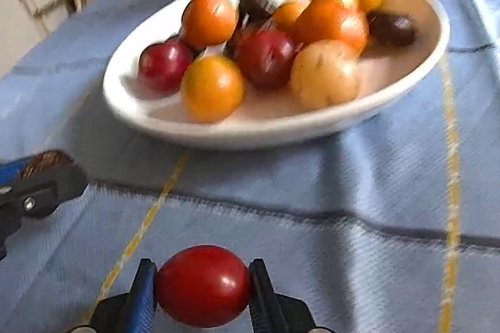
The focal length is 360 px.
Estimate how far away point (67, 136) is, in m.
0.300
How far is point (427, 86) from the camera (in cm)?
19.3
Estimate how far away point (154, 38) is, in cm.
31.1
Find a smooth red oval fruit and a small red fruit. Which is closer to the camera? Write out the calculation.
Smooth red oval fruit: at (202, 285), depth ~ 10.5 cm
Small red fruit: at (164, 62), depth ~ 23.6 cm
Comparison: 10.5 < 23.6
Closer to the camera: smooth red oval fruit
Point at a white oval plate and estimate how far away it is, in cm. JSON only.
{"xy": [276, 128], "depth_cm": 15.7}
